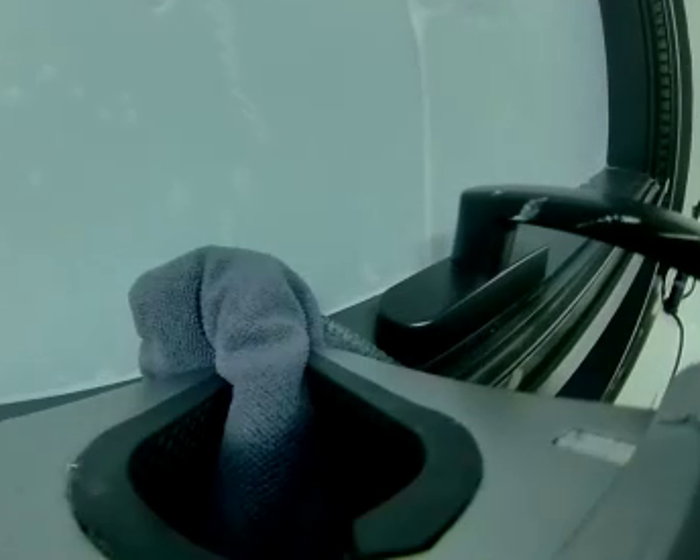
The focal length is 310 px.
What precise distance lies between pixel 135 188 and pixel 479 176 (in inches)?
8.15

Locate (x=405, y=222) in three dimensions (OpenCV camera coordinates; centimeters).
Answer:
(3.3, -3.1, 18.0)

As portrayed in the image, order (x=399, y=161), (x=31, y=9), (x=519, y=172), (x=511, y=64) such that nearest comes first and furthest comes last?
(x=31, y=9) → (x=399, y=161) → (x=511, y=64) → (x=519, y=172)

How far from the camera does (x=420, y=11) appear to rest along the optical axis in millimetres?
130

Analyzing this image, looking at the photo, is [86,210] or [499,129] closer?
[86,210]

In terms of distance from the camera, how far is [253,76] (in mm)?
99

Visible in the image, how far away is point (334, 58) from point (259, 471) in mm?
165

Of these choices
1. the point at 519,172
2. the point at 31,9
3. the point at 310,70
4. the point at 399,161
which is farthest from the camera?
the point at 519,172

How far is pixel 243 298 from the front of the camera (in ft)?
0.32

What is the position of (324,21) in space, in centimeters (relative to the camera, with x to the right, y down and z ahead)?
(-0.4, -11.0, 10.5)

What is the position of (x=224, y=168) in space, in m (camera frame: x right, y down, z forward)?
(-0.049, -0.044, 0.109)

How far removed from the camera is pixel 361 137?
0.459 ft

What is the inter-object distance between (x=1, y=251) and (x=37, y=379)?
0.224 ft

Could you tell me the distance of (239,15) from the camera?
0.08 metres

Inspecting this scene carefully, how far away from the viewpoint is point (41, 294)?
8.7 centimetres

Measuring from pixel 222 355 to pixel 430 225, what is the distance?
5.67 inches

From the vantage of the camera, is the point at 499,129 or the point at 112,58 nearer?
the point at 112,58

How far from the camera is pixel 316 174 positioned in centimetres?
13.4

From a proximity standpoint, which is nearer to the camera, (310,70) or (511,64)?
(310,70)

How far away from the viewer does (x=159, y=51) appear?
0.07 metres

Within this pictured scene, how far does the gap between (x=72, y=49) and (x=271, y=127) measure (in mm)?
85

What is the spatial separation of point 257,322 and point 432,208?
0.13 m

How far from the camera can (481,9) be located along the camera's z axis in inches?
6.10
